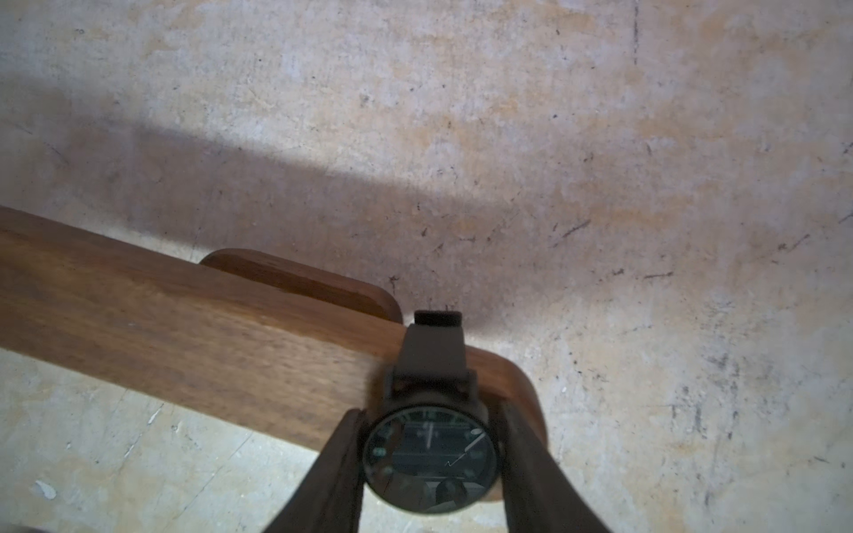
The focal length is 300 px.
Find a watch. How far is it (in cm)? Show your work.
Position in the image: (431, 450)
Edges: (367, 430), (478, 398)
Size in the image = √((478 - 367)² + (430 - 398)²) = 116 px
Actual size ≈ 3.1 cm
Depth = focal length × actual size / size in the image = 300 × 3.1 / 116 = 8.0 cm
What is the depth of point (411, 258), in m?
0.188
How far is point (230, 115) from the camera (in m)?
0.195
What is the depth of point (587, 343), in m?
0.181
